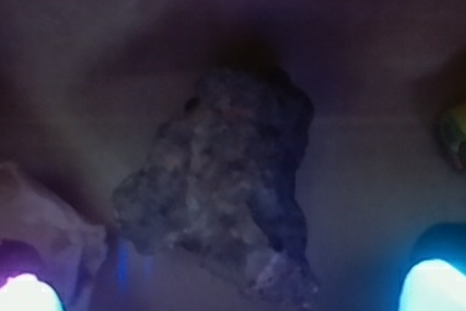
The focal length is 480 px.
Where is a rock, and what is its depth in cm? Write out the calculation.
Pixel: (210, 193)
Opposite edges: (114, 191), (293, 187)
Apparent size = sqrt((293 - 114)^2 + (191 - 187)^2) = 179 px
Actual size ≈ 2.9 cm
Distance = focal length * actual size / apparent size = 480 * 2.9 / 179 = 7.8 cm
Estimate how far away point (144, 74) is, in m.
0.10
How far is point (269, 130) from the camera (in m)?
0.08
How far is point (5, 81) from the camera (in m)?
0.10
